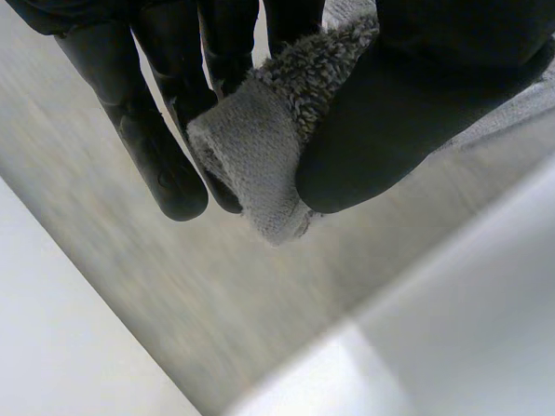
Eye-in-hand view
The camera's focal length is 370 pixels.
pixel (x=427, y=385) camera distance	14 inches
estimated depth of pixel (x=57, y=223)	22 inches
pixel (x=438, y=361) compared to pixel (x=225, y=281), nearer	pixel (x=438, y=361)
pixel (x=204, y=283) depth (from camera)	23 inches
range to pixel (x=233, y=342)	23 inches
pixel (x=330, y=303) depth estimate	24 inches
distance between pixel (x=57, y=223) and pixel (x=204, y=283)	10 inches
